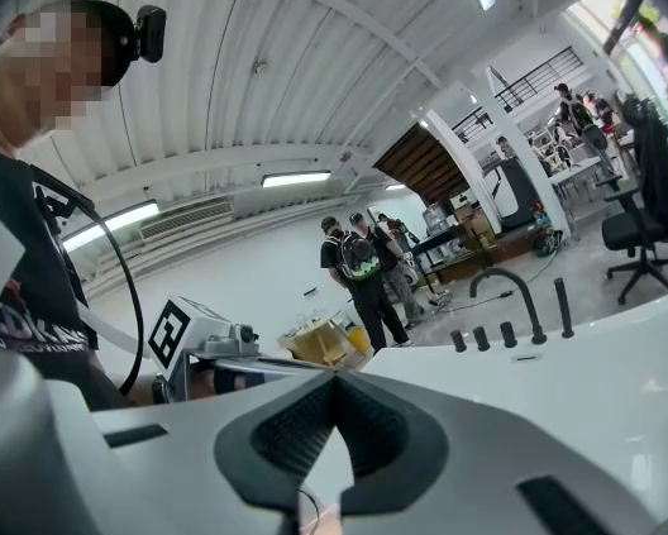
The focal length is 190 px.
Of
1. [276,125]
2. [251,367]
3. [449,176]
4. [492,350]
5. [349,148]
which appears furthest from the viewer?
[449,176]

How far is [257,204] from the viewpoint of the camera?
292.7cm

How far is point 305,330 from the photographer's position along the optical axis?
200.3 centimetres

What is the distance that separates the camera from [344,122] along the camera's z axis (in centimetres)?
219.2

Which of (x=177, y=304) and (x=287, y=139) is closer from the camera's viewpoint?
(x=177, y=304)

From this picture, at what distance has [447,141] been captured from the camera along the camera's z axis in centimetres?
231.9

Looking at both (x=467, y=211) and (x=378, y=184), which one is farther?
(x=378, y=184)

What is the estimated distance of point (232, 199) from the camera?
2463mm

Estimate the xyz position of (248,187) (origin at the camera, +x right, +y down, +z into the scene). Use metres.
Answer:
(-1.089, -1.032, 2.253)

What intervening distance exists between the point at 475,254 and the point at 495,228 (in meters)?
0.556

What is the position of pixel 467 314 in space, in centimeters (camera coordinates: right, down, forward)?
(135.6, 46.1, 167.5)

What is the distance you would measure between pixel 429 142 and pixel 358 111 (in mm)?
1644

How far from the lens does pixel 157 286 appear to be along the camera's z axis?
7.152 ft

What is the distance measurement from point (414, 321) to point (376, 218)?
9.946 feet

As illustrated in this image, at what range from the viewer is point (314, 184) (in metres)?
3.259

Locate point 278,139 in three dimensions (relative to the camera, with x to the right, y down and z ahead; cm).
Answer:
(-63.5, -149.5, 197.1)

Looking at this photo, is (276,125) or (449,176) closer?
(276,125)

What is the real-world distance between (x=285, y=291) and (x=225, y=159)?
2.112 meters

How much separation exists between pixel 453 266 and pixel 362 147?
2.459 m

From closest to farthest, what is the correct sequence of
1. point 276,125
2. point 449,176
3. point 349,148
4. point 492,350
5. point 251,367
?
point 251,367, point 492,350, point 276,125, point 349,148, point 449,176

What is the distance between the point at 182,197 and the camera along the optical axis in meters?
1.853

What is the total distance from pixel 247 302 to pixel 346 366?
1.746 m

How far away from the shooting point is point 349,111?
6.699 feet
